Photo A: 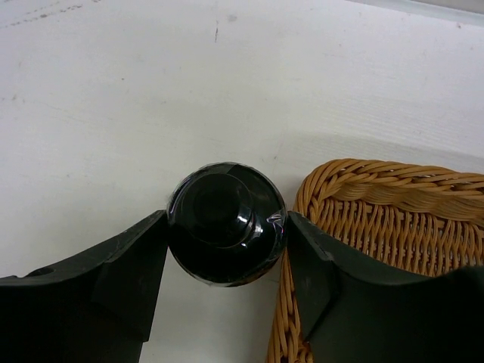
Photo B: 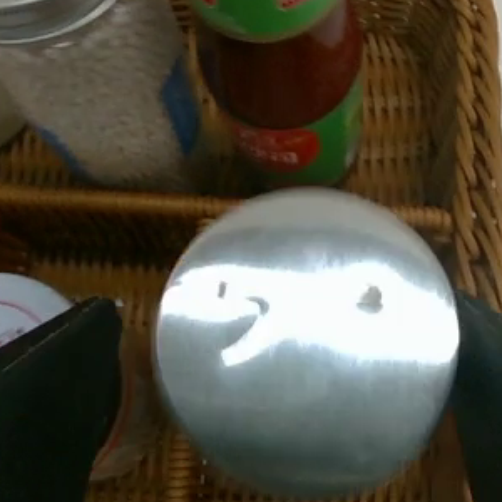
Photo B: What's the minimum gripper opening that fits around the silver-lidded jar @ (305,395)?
5.3 cm

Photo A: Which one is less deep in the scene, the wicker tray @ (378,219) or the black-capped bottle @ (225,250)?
The black-capped bottle

